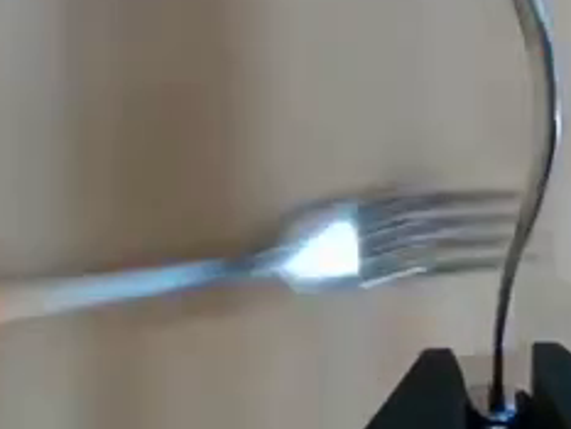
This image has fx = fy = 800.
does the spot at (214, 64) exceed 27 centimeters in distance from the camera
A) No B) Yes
A
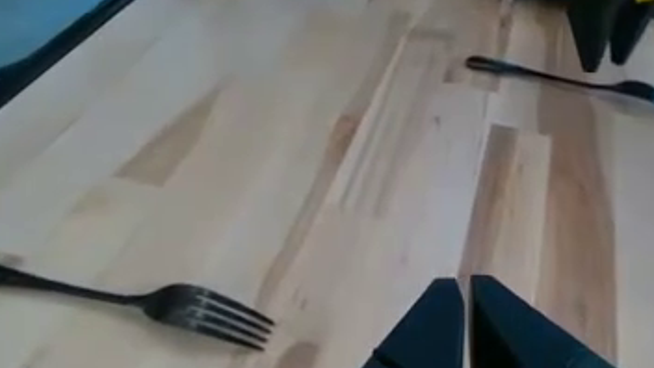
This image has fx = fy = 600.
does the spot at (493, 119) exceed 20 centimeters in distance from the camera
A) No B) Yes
B
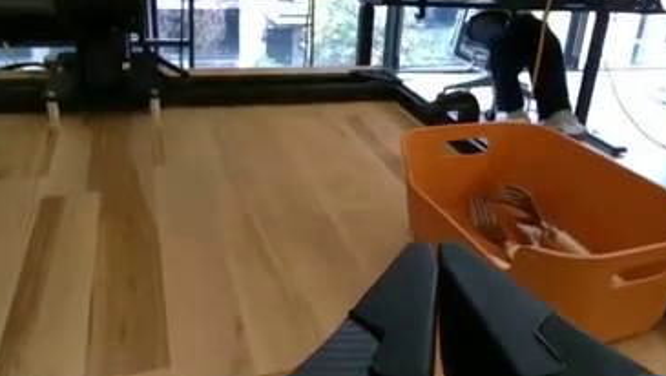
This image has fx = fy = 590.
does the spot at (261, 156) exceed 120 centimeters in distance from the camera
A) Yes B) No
B
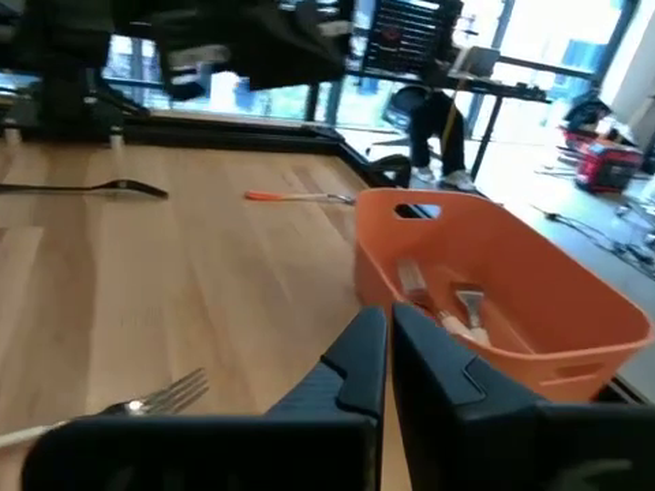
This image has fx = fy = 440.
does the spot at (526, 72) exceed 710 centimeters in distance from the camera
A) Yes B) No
B
